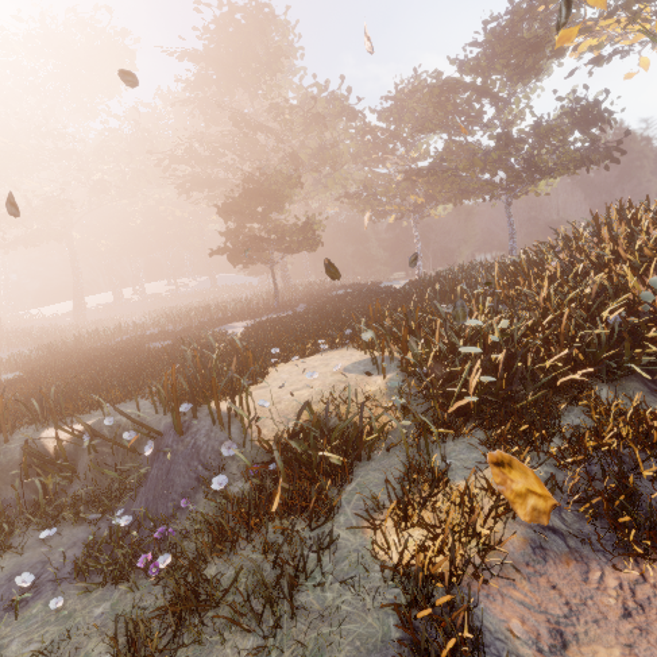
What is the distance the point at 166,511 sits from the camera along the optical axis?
682 cm

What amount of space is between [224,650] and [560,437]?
17.2 ft

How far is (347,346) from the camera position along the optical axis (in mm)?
12999

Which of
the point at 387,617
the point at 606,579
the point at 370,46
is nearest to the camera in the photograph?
the point at 387,617

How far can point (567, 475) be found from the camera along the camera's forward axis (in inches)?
233

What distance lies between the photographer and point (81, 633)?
5.24 meters

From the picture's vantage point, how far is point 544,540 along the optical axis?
5.12m

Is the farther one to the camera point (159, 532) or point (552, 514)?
point (159, 532)

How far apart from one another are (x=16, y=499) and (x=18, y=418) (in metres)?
3.23

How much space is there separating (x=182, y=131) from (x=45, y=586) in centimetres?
6744

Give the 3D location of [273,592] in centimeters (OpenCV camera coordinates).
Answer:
(-58, 274, 483)

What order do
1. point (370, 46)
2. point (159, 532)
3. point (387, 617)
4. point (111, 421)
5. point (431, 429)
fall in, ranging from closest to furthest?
point (387, 617) → point (370, 46) → point (159, 532) → point (431, 429) → point (111, 421)

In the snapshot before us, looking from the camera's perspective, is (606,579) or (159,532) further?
(159,532)

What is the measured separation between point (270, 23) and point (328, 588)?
144ft

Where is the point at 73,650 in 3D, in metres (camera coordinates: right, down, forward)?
(-2.72, 3.41, 5.00)

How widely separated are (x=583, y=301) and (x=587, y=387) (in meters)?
3.21

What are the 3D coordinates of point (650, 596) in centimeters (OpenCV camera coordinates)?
(316, 259, 447)

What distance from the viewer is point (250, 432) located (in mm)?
7919

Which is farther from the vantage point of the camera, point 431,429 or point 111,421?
point 111,421

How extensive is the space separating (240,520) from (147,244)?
74.3 metres

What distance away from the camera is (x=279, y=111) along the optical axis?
34224mm

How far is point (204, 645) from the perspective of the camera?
461cm

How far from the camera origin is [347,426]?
306 inches
